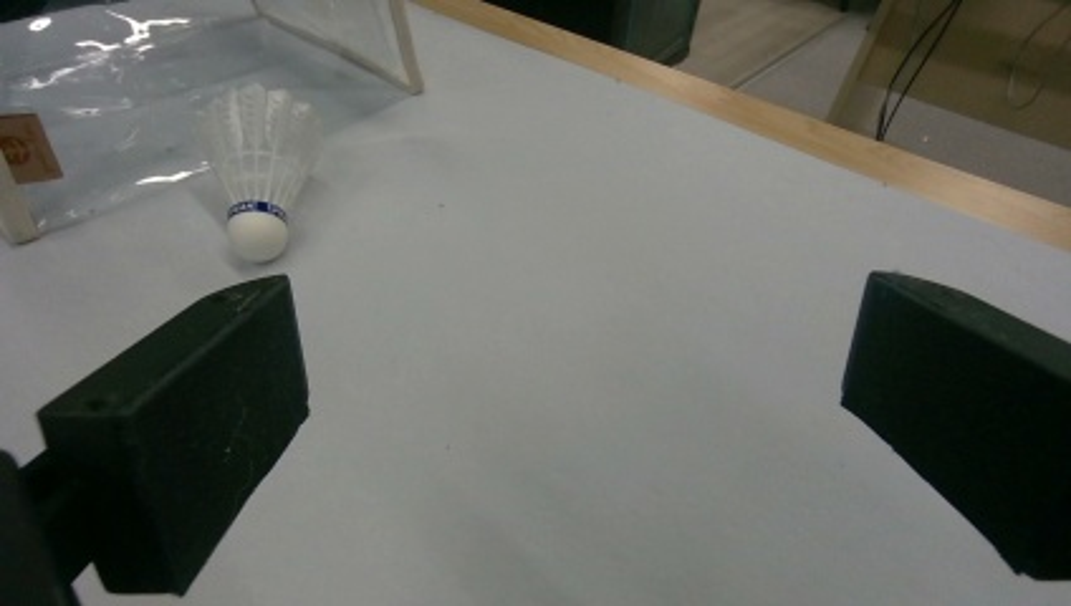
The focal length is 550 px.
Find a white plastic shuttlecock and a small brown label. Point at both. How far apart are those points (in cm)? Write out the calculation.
White plastic shuttlecock: pixel (258, 127), depth ≈ 26.2 cm
Small brown label: pixel (29, 160), depth ≈ 25.2 cm
Gap across the image ≈ 10.3 cm
Depth gap = 26.2 - 25.2 = 1.0 cm
Total distance = sqrt(gap across the image^2 + depth gap^2) = sqrt(10.3^2 + 1.0^2) = 10.3 cm
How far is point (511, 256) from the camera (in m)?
0.277
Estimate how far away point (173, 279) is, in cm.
25.4
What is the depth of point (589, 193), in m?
0.318
